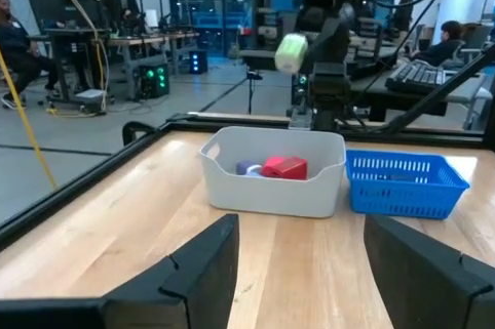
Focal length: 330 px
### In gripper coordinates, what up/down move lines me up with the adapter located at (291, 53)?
up: 4.6 centimeters

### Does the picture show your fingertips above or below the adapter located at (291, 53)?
below

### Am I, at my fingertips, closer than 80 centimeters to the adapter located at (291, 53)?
yes

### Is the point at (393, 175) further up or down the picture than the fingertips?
up

